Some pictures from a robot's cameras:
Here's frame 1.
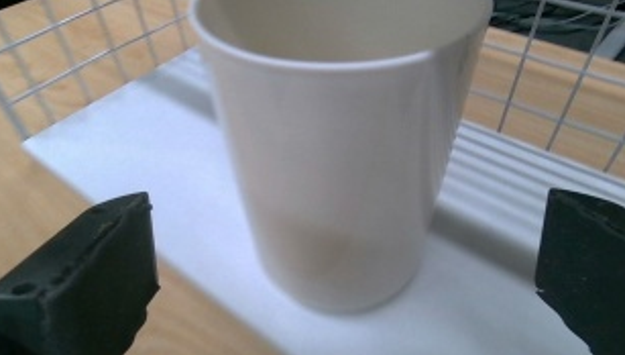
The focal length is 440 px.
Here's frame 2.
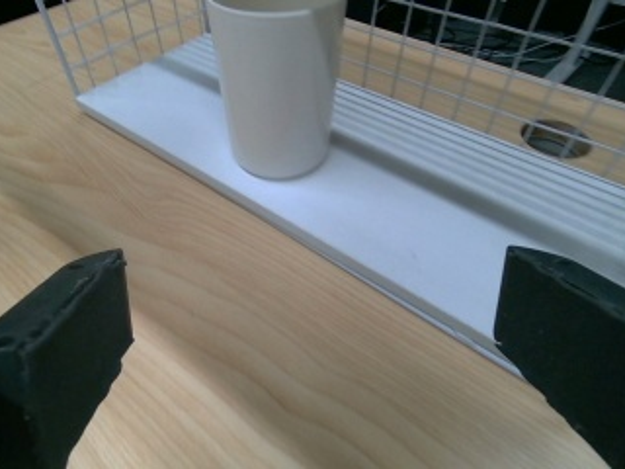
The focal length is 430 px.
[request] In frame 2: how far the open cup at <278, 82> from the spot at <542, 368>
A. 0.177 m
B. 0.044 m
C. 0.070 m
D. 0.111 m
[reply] A.
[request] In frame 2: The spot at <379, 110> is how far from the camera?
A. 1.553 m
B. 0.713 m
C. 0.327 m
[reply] C.
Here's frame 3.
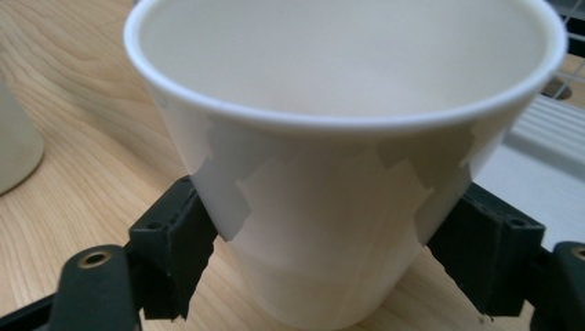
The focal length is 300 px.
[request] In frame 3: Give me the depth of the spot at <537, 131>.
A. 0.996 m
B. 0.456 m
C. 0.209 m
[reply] C.
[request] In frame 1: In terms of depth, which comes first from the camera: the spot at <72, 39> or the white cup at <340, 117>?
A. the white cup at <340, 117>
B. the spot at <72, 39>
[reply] A.
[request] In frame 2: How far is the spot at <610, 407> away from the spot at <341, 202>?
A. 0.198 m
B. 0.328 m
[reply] A.
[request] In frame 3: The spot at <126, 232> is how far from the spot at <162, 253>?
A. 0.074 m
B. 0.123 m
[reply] B.
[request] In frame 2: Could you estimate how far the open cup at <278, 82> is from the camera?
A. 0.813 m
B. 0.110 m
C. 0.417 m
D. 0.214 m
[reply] D.
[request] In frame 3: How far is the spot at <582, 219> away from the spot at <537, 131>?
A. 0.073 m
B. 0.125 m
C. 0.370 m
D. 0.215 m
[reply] A.
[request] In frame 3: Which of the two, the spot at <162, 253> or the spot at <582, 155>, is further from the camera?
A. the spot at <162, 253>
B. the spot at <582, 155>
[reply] B.
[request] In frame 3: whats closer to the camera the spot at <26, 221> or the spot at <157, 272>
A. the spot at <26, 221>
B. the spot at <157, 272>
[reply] B.
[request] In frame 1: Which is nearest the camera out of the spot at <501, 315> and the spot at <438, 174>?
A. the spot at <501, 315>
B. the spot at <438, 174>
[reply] B.
